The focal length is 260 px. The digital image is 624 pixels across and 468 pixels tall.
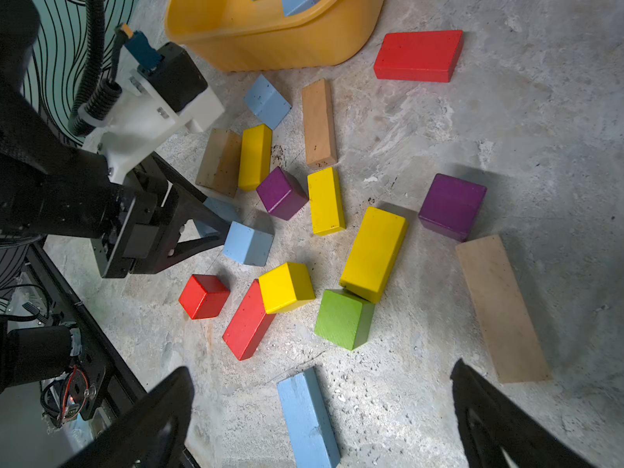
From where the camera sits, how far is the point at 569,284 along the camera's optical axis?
5.91 inches

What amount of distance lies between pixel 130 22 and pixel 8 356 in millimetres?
513

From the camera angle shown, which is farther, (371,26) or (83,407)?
(83,407)

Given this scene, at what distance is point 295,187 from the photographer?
23.0 cm

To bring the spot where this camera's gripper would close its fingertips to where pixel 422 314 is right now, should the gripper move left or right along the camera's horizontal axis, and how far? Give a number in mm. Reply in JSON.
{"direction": "right", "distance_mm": 75}

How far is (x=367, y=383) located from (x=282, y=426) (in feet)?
0.27

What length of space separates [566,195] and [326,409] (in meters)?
0.21

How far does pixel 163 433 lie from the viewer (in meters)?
0.09

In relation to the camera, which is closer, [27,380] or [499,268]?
[499,268]

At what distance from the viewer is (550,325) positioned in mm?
151

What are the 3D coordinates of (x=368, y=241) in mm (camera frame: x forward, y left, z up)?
(193, -42, -5)

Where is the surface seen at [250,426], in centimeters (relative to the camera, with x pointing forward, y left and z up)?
(22.9, 5.3, -15.4)

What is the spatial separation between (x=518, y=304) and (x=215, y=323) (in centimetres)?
24.9

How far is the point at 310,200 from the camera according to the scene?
22.4cm

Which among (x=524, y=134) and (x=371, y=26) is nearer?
(x=524, y=134)

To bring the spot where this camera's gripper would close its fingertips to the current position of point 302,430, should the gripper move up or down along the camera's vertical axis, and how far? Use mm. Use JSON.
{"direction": "down", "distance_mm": 84}

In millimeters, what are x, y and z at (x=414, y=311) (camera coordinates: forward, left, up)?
(185, -72, -51)

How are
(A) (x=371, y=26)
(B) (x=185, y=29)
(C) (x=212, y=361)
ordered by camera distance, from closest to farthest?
(A) (x=371, y=26), (C) (x=212, y=361), (B) (x=185, y=29)

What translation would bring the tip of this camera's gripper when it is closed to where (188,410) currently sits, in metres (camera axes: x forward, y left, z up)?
(0.002, 0.047, -0.010)

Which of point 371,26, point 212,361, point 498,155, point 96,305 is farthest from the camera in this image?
point 96,305

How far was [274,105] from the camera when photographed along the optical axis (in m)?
0.26

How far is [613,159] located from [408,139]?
0.12 metres

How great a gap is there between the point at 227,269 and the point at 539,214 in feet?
0.84

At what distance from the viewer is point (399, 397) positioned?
18.0cm

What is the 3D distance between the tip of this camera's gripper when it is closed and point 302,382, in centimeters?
11.8

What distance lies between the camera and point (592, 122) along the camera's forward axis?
157 millimetres

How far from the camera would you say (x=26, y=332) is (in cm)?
32.9
